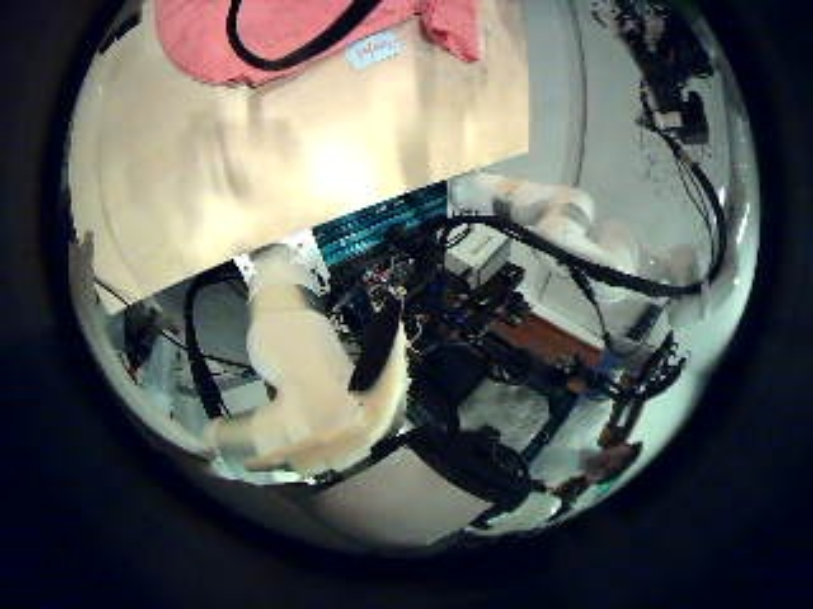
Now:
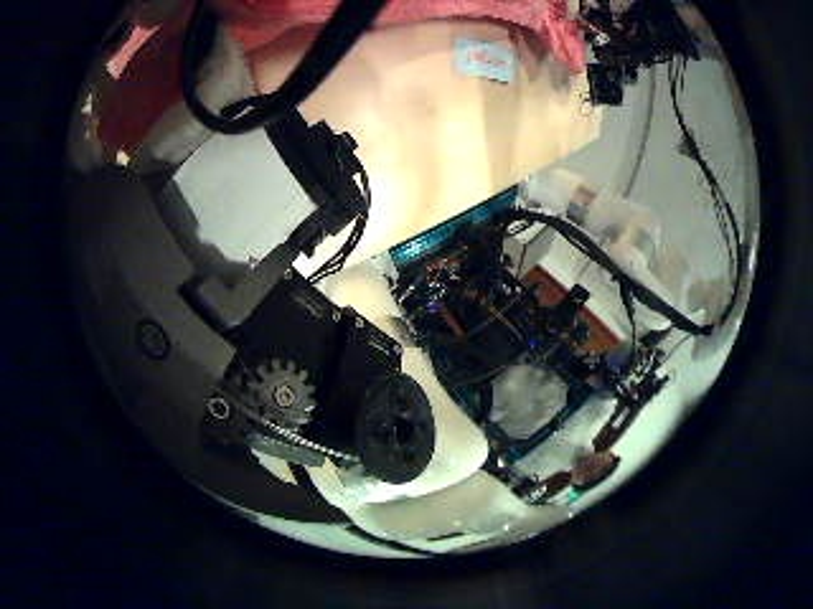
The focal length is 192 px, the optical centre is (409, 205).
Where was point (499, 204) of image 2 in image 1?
[432, 211]
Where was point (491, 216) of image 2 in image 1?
[426, 224]
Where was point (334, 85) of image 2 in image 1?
[275, 82]
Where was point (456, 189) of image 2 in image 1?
[372, 177]
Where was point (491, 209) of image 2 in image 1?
[424, 216]
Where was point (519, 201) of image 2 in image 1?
[452, 208]
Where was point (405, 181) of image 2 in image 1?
[323, 161]
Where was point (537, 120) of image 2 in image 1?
[450, 126]
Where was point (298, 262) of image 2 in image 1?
[227, 228]
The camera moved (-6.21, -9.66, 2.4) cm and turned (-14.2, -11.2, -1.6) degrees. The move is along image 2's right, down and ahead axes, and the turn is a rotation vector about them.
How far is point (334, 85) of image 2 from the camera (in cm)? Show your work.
Same point in image 1: (275, 82)
Lens distortion: too large to triangulate
Estimated depth ≈ 13.8 cm
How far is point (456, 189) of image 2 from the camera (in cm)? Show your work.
Same point in image 1: (372, 177)
Lens distortion: small
Without the rotation = (372, 177) rotated by (14.2, 11.2, 1.6) degrees = (410, 126)
Disparity in y = 126 - 189 = -63 px
Pixels from centre = 126 - 205 = -79 px
Depth = (focal length · move down - pixels from centre · move ahead) / disparity = (192 · (-9.66) - (-79) · 2.4) / (-63) = (-1854.72 - (-189.6)) / (-63) = -1665.12 / (-63) = 26.4 cm
